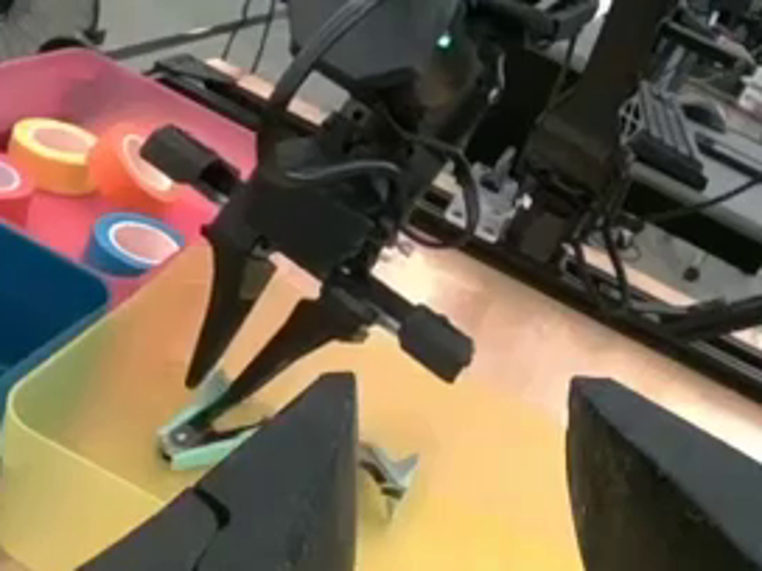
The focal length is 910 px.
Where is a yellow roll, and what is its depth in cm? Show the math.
Location: (49, 146)
Opposite edges: (9, 156), (88, 156)
Span in pixels = 88 − 9 = 79 px
True span ≈ 4.8 cm
Depth = focal length × true span / span in pixels = 910 × 4.8 / 79 = 55.3 cm
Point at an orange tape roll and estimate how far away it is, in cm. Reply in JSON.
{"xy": [135, 188], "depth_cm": 58.3}
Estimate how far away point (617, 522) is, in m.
0.089
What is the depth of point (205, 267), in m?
0.484
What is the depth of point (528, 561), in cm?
46.5
